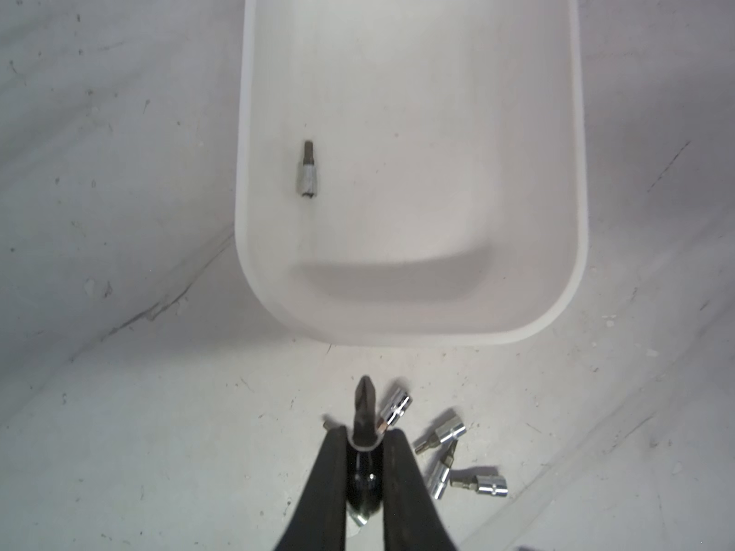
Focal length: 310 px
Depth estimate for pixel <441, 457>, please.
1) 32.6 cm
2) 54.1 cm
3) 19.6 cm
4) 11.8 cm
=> 3) 19.6 cm
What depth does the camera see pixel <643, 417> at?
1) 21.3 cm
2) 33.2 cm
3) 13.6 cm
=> 1) 21.3 cm
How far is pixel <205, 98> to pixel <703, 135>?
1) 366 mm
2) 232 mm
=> 1) 366 mm
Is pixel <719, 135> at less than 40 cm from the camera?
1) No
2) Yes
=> 2) Yes
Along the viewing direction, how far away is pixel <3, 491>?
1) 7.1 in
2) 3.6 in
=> 1) 7.1 in
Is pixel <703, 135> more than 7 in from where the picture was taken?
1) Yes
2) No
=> 1) Yes
